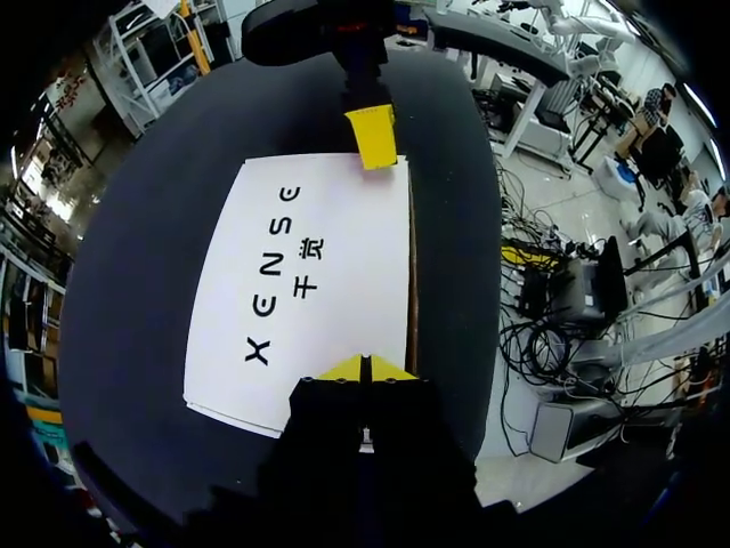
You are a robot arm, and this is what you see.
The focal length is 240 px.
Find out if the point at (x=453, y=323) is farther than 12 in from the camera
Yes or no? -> no
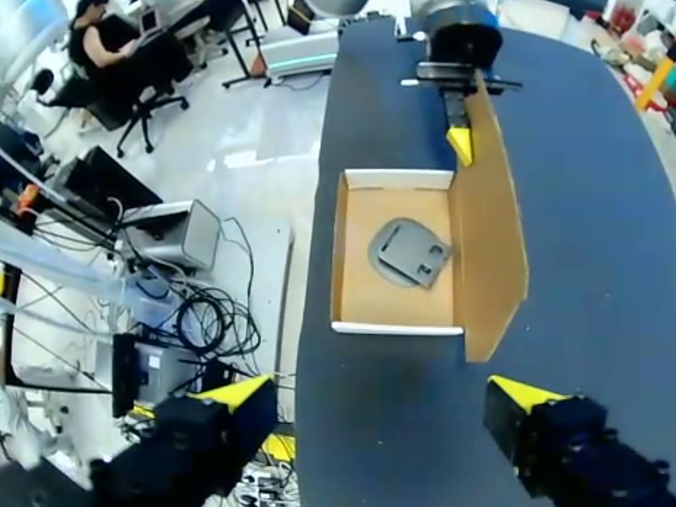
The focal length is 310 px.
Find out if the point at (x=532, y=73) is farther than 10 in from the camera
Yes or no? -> yes
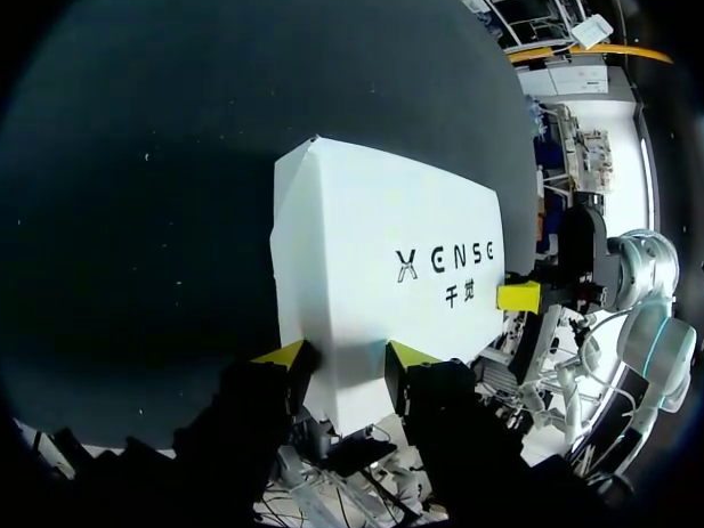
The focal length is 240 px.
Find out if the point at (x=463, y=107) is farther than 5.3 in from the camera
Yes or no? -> yes
